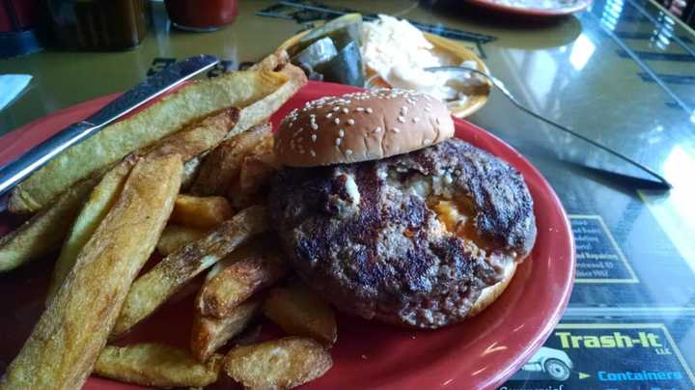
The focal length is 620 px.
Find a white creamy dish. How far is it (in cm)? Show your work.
Position in the image: (410, 60)
Opposite edges: (362, 31), (465, 96)
Apparent size = √((465 − 362)² + (96 − 31)²) = 122 px
True size ≈ 8.3 cm
Depth = focal length × true size / apparent size = 620 × 8.3 / 122 = 42.2 cm
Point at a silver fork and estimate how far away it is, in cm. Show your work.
Position in the image: (556, 125)
Opposite edges: (430, 67), (672, 186)
Apparent size = √((672 − 430)² + (186 − 67)²) = 270 px
True size ≈ 17.3 cm
Depth = focal length × true size / apparent size = 620 × 17.3 / 270 = 39.7 cm
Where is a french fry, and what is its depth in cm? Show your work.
Position in the image: (153, 131)
Opposite edges: (12, 195), (290, 65)
Apparent size = √((290 − 12)² + (195 − 65)²) = 307 px
True size ≈ 13.5 cm
Depth = focal length × true size / apparent size = 620 × 13.5 / 307 = 27.3 cm
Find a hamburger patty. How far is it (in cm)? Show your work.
Position in the image: (404, 230)
Opposite edges: (281, 236), (534, 226)
Apparent size = √((534 − 281)² + (236 − 226)²) = 253 px
True size ≈ 10.2 cm
Depth = focal length × true size / apparent size = 620 × 10.2 / 253 = 25.0 cm
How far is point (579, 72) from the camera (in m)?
0.483
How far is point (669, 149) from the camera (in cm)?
40.0
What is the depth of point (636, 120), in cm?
42.5
